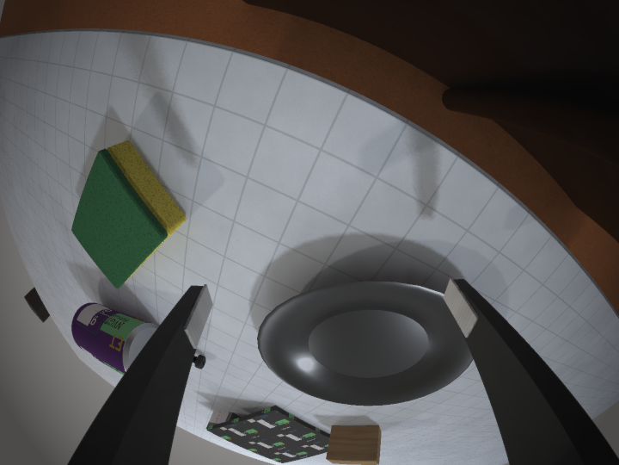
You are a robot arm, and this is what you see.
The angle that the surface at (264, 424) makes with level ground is 17°.
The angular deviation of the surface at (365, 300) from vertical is 68°.
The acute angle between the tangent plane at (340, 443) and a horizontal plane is 90°.
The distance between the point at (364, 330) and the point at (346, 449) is 22.9 cm.
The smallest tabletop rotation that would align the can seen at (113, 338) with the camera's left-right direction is 5°.
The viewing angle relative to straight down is 32°.
